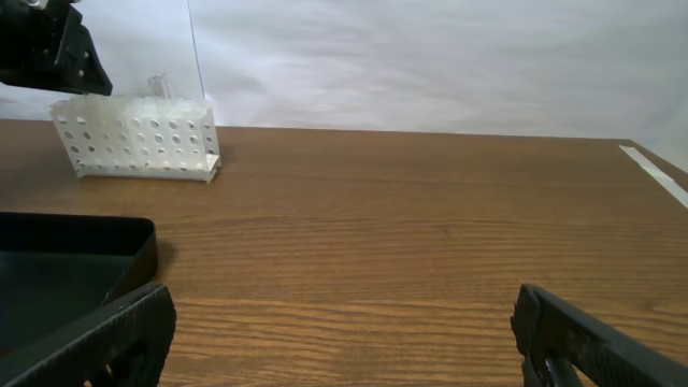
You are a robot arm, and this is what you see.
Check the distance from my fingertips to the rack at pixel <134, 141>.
43.2 cm
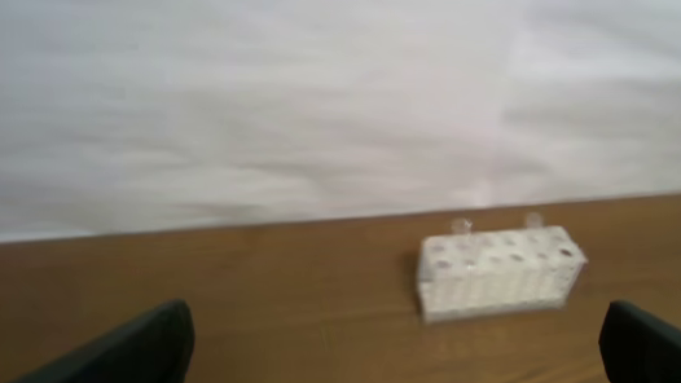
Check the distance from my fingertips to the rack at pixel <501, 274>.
39.7 cm
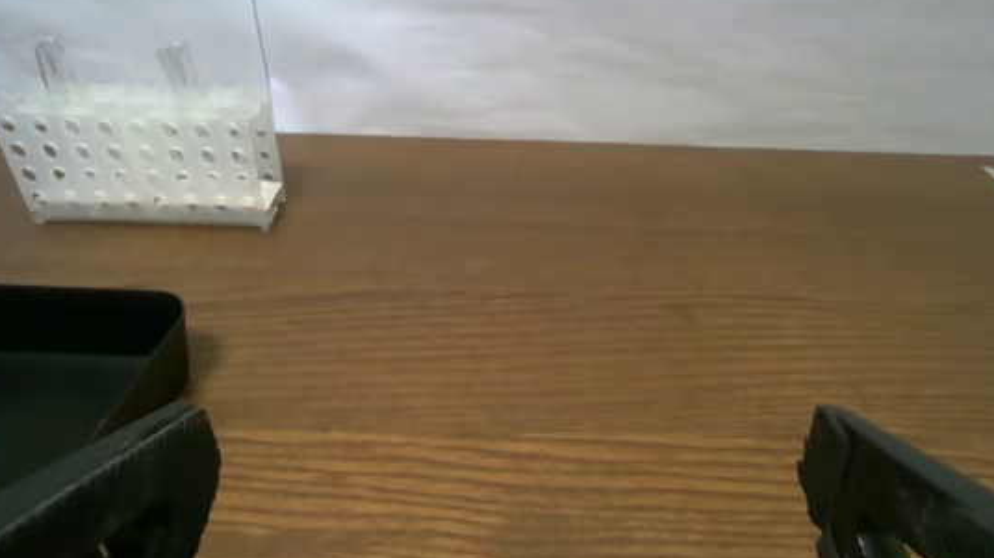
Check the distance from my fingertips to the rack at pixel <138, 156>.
43.6 cm
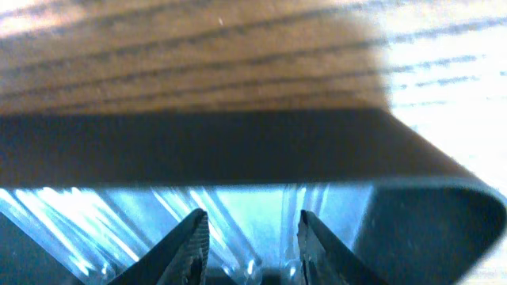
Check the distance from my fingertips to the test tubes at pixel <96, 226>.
8.8 cm
